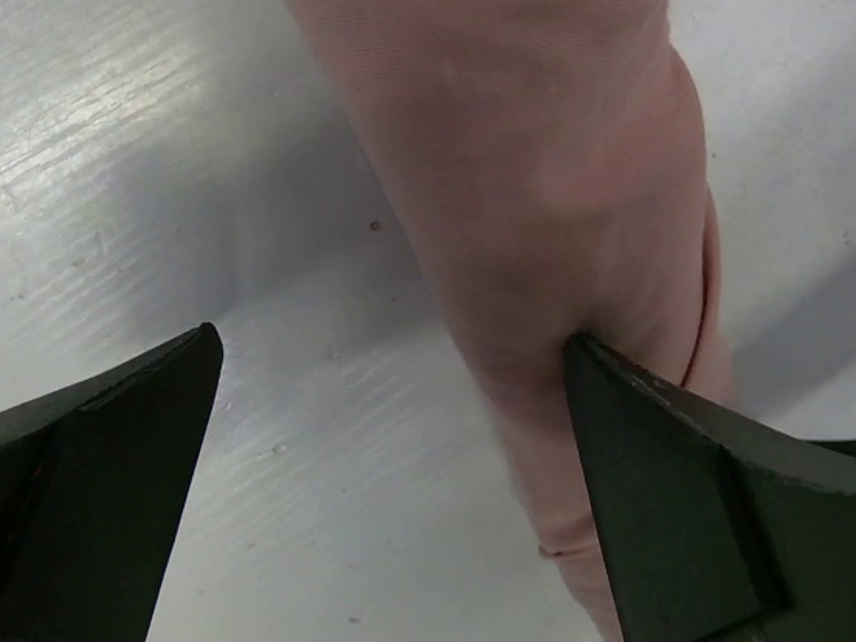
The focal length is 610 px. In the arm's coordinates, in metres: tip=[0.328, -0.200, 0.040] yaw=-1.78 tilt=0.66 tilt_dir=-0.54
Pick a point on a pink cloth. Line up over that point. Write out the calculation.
Pink cloth: pixel (512, 79)
Going straight down, the gripper lands at: (369, 306)
Offset right in the image: about 0.021 m
Offset up in the image: about 0.063 m
Image right, in the arm's axes = (cos(yaw), sin(yaw)) = (cos(-1.78), sin(-1.78)) = (-0.208, -0.978)
Image up, in the arm's axes = (-sin(yaw), cos(yaw)) = (0.978, -0.208)
Move = offset right * image right + offset up * image up = 0.021 * (-0.208, -0.978) + 0.063 * (0.978, -0.208) = (0.057, -0.034) m
Goal = tip + move = (0.328, -0.200) + (0.057, -0.034) = (0.385, -0.234) m
Distance to move = sqrt(0.057^2 + (-0.034)^2) = 0.066 m
Lined up before the move (within 0.02 m)? 0.066 >= 0.02, so no
